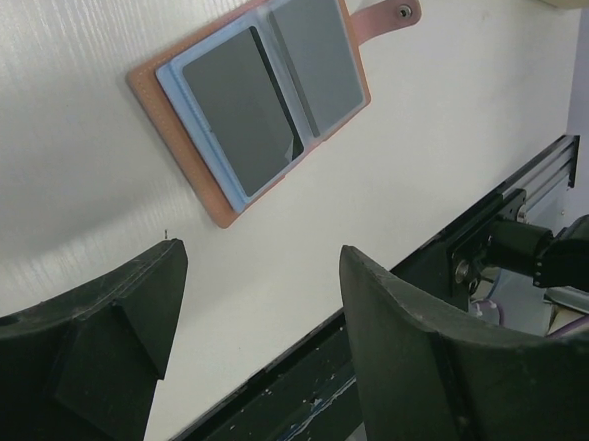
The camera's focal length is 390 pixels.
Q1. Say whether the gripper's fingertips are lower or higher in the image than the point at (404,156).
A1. Lower

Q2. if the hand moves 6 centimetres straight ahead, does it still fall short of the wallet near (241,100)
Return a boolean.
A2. True

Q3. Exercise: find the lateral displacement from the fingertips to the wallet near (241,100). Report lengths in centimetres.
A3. Left: 1.5 centimetres

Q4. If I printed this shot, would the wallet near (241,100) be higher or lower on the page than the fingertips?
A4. Higher

